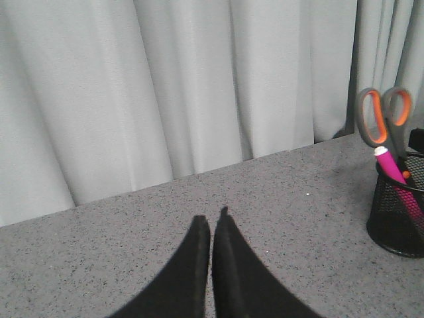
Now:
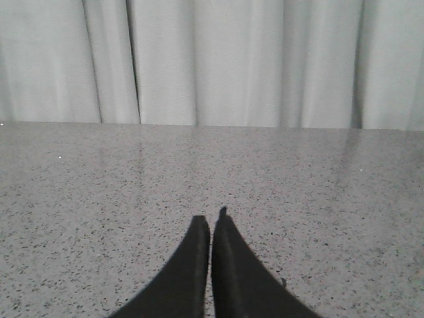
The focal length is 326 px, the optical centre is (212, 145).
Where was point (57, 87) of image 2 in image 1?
out of view
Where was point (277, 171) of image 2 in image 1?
hidden
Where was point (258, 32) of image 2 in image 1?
[122, 93]
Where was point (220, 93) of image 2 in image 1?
[93, 161]
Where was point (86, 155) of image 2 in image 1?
out of view
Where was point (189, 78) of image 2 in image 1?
[46, 159]
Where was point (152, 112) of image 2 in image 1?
[8, 210]
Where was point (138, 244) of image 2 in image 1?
out of view
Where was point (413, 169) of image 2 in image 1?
[313, 231]
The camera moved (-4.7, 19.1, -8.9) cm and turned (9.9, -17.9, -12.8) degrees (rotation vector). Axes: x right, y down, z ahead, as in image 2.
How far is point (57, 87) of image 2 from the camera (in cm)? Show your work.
In image 1: out of view, so can't triangulate
Estimated depth ≈ 60.1 cm
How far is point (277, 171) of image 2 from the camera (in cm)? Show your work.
In image 1: hidden, so can't triangulate
Estimated depth ≈ 42.4 cm
